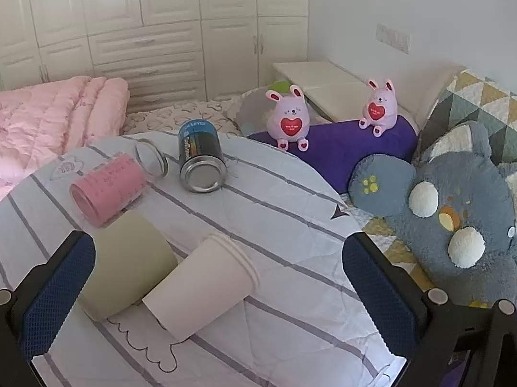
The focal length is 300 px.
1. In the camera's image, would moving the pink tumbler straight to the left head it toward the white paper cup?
no
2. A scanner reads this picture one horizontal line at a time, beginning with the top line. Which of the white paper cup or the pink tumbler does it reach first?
the pink tumbler
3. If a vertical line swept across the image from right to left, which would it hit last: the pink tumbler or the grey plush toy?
the pink tumbler
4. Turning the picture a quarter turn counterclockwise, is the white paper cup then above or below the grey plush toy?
below
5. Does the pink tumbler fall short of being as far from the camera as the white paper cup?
no
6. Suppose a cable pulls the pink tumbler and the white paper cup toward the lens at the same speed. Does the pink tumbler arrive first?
no
